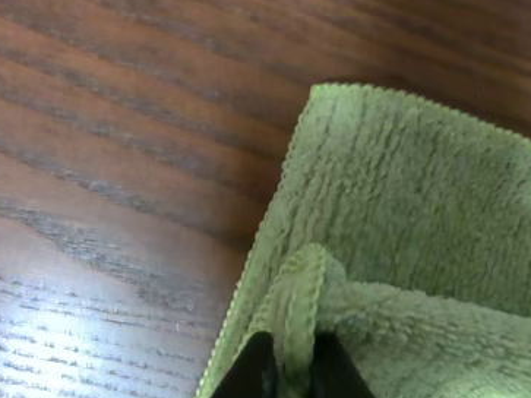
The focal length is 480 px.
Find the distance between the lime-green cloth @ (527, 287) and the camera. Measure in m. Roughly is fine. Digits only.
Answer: 0.14
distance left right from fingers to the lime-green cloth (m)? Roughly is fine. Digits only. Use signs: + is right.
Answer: 0.07
